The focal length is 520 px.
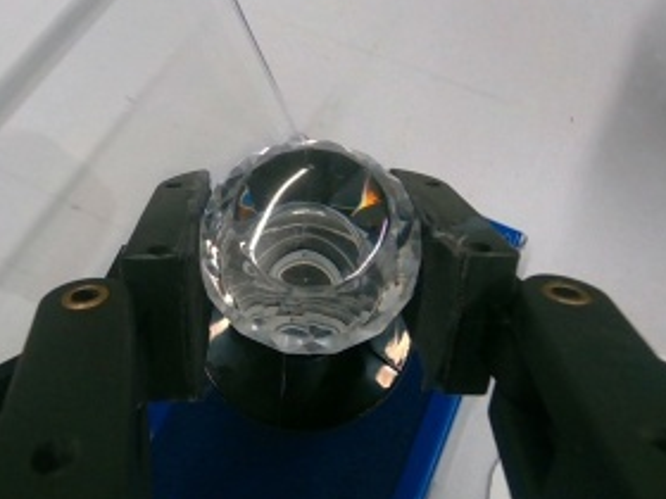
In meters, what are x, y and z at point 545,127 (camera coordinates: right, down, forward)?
(0.084, -0.049, 0.216)

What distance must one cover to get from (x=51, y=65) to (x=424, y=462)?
0.698 feet

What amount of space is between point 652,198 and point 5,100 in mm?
259

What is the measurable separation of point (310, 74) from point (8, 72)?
0.430ft

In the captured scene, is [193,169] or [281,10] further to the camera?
[281,10]

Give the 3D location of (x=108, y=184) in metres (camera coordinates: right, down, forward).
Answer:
(-0.087, -0.025, 0.190)

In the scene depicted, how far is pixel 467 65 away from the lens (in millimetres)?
226

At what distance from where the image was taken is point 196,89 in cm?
21.1

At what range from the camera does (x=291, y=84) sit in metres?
0.21

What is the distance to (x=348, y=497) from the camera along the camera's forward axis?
14.1 cm

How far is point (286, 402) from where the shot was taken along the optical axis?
0.10 metres

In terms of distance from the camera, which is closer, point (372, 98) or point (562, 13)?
point (372, 98)

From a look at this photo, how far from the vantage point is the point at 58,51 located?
214 millimetres

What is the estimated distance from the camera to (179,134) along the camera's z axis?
7.91 inches

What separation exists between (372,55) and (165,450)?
0.575ft

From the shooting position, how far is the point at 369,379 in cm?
10.8

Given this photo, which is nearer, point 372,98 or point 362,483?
point 362,483
